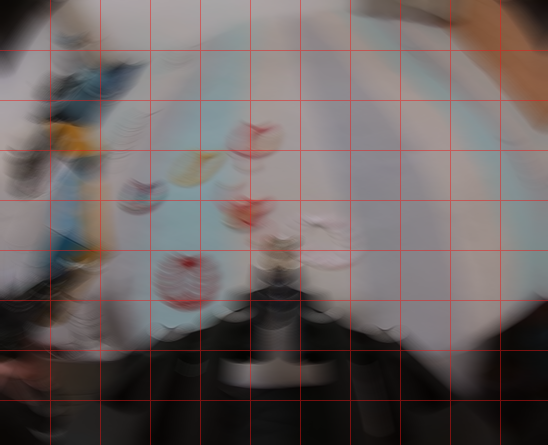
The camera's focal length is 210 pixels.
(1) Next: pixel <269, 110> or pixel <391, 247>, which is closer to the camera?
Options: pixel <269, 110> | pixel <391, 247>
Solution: pixel <391, 247>
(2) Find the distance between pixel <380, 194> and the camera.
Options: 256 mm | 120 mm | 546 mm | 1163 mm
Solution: 256 mm
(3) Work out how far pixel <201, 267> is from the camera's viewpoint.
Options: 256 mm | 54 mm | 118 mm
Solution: 256 mm
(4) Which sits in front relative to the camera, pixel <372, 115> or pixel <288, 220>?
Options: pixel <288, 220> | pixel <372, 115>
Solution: pixel <288, 220>
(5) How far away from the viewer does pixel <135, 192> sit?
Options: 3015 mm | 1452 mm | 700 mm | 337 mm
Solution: 337 mm
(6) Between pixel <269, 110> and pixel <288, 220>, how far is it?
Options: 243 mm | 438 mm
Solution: 243 mm
